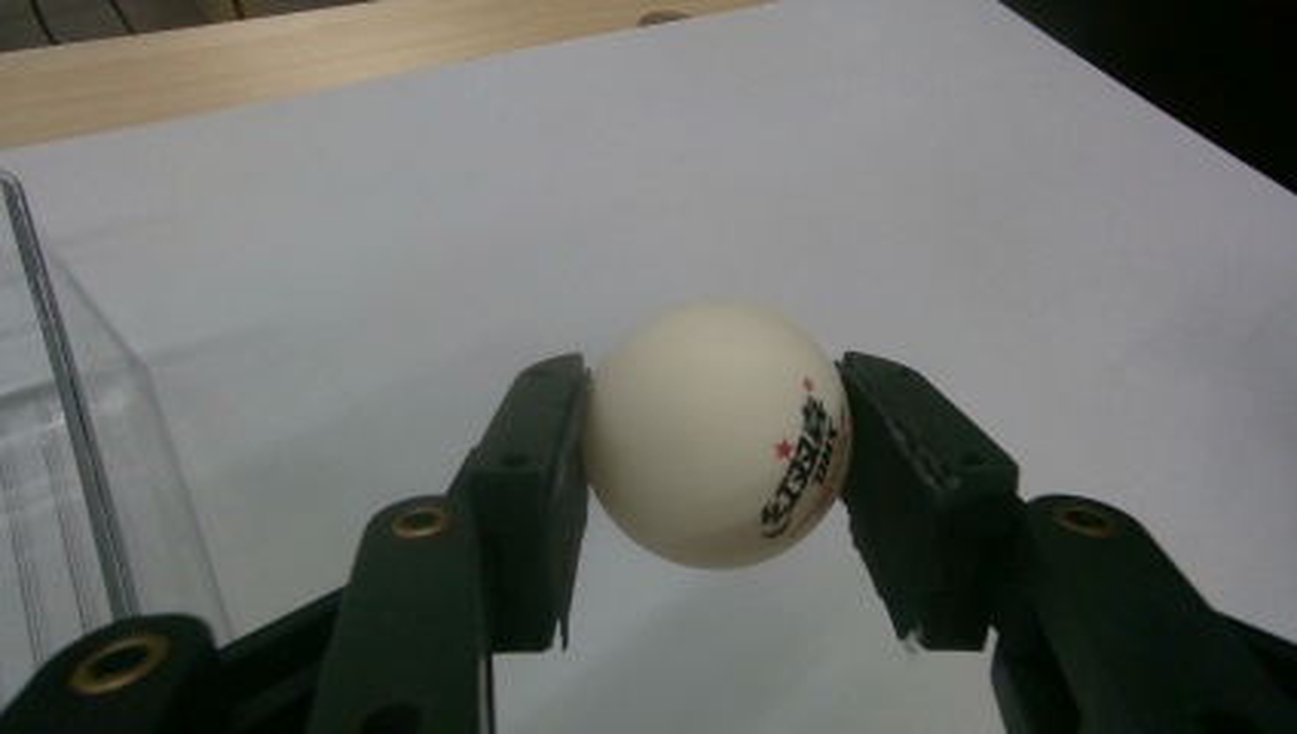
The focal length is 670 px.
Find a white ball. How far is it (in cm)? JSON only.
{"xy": [717, 420], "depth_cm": 7.1}
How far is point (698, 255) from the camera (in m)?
0.284
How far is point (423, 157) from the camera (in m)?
0.288
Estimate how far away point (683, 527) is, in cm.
7.6
